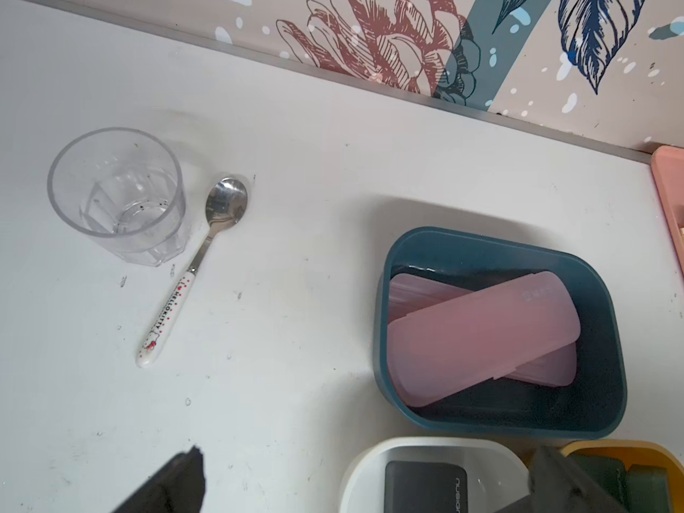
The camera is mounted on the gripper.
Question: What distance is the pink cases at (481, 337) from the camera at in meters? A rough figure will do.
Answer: Around 0.34 m.

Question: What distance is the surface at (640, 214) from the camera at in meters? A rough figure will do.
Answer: Around 0.49 m.

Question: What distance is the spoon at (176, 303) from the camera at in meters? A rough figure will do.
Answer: Around 0.33 m.

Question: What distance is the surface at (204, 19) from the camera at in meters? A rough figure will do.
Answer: Around 0.45 m.

